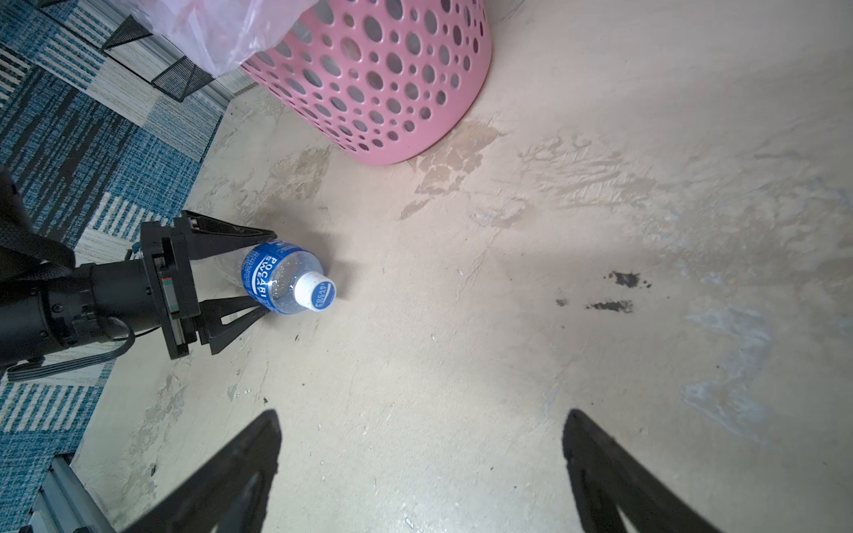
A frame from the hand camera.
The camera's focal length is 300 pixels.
[request] Left or right: where is the pink perforated bin at (x=369, y=92) relative to the jaws?
(a) left (b) right
[reply] (a) left
[request] Would the gripper still be short of the pink perforated bin at (x=369, y=92) after advancing 10 centimeters in the direction it points?
(a) No (b) Yes
[reply] (b) Yes
